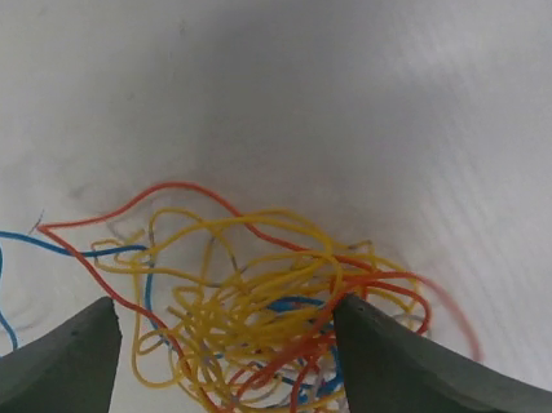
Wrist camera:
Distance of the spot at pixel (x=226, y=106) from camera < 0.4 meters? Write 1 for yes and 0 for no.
1
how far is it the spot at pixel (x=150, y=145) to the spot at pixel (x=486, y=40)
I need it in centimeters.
Around 11.1 centimeters
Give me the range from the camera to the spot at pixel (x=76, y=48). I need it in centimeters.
Around 17.1 centimeters
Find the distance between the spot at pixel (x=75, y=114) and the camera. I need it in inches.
Around 7.0 inches
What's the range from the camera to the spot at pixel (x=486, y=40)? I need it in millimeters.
Around 155 millimeters
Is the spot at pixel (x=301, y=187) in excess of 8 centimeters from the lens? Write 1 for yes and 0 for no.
1
